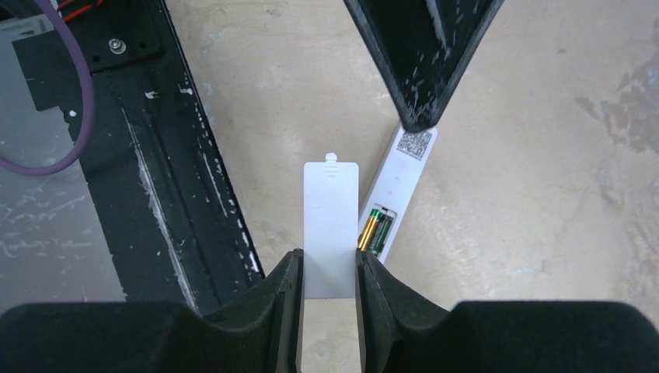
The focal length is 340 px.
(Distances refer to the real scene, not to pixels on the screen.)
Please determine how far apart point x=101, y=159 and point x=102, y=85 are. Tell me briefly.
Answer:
6.7 cm or so.
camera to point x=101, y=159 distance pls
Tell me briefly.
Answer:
Estimated at 29.0 cm.
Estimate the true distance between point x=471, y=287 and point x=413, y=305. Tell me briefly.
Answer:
27.2 cm
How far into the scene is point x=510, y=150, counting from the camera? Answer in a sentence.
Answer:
It's about 34.0 cm away.
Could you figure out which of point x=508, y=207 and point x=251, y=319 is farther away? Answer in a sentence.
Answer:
That's point x=508, y=207.
